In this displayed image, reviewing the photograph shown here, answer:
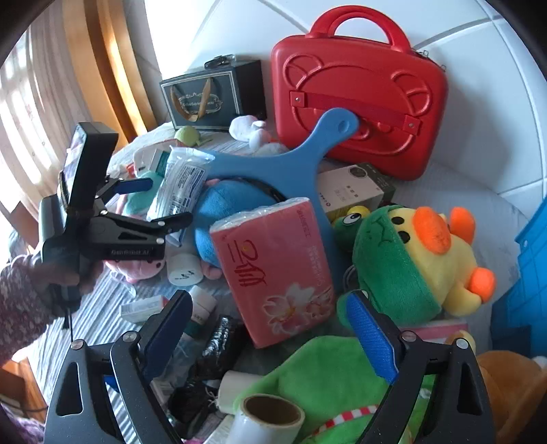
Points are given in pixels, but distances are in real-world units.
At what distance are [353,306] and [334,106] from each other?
297 mm

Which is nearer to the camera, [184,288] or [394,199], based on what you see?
[184,288]

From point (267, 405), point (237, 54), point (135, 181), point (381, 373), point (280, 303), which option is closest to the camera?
point (381, 373)

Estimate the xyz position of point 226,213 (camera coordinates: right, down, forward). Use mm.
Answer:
(-44, -20, 209)

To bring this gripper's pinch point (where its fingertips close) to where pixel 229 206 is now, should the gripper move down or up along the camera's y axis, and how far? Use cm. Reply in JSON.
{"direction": "up", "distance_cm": 6.4}

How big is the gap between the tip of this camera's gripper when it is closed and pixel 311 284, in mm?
55

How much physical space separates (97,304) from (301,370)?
31.9 cm

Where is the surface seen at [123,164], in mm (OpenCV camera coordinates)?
(-404, -189, 459)

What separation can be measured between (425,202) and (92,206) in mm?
452

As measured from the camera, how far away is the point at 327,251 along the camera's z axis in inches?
9.03

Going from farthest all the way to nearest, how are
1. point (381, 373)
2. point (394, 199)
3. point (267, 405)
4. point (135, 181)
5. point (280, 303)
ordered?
point (394, 199), point (135, 181), point (280, 303), point (267, 405), point (381, 373)

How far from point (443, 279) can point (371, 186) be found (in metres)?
0.186

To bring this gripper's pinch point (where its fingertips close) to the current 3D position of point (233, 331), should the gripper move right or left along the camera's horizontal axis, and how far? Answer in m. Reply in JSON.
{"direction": "left", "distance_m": 0.036}

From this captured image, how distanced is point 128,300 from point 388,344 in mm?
314

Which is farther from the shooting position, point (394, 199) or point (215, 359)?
point (394, 199)

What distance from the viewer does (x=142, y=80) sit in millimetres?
529

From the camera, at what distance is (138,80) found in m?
0.505

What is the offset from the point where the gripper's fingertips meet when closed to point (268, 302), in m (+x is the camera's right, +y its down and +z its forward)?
(-0.002, 0.020, 0.036)

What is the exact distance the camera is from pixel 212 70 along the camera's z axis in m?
0.362

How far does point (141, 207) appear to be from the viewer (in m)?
0.256

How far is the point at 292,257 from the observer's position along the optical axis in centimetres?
16.5

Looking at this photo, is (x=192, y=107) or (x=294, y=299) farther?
(x=192, y=107)

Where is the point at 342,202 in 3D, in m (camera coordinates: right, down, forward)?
(0.097, -0.042, 0.268)

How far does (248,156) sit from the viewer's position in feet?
0.825

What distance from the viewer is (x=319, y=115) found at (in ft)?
0.977

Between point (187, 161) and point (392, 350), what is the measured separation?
0.257 metres

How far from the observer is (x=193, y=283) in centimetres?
24.8
